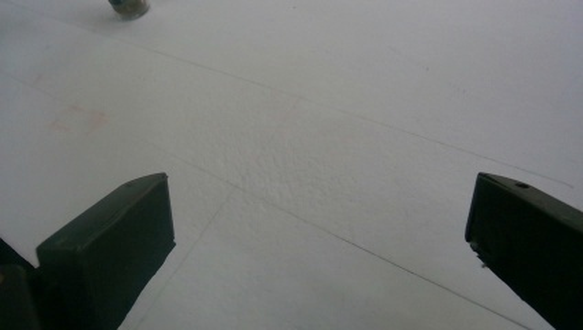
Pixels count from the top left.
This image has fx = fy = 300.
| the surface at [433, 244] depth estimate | 6.8 in |
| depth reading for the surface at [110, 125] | 10.1 in |
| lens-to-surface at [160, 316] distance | 6.7 in |
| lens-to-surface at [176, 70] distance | 11.3 in |
